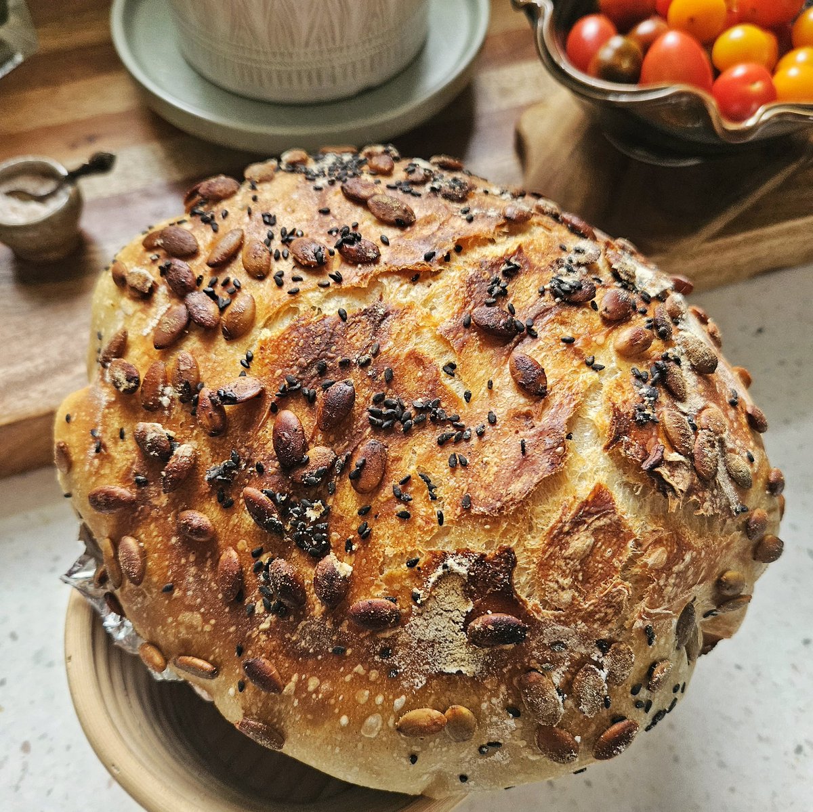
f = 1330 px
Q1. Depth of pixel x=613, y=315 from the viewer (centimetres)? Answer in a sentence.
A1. Relative to the camera, pixel x=613, y=315 sits at a depth of 42.5 cm.

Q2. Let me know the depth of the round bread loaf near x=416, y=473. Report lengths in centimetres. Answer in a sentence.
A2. Measured from the camera, the round bread loaf near x=416, y=473 is 40.7 cm away.

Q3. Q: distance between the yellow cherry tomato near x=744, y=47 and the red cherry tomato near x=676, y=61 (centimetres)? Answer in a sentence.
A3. From the yellow cherry tomato near x=744, y=47 to the red cherry tomato near x=676, y=61 it is 3.2 cm.

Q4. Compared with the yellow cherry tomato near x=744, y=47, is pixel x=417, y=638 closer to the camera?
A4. Yes

